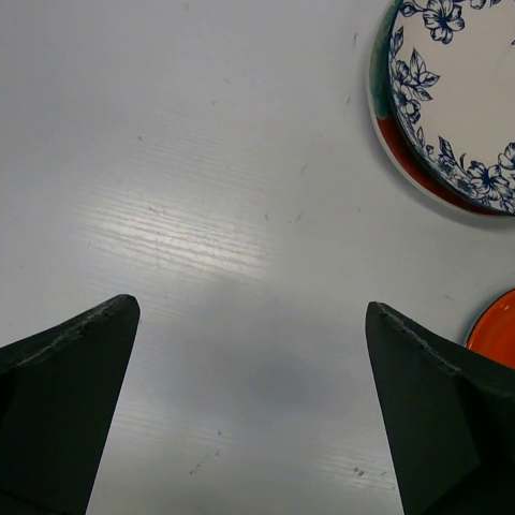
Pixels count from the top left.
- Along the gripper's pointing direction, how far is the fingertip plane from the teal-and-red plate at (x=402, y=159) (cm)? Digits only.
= 18.3
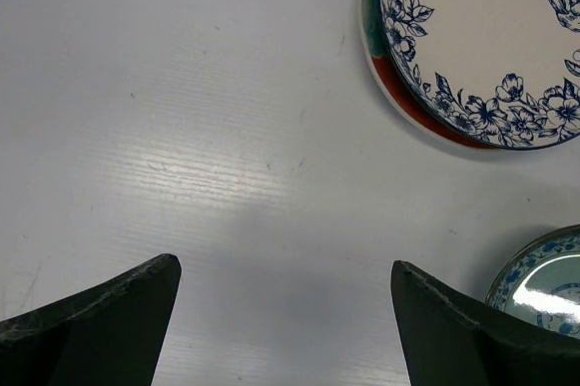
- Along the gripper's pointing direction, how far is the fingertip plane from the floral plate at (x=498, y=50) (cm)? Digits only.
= 21.4
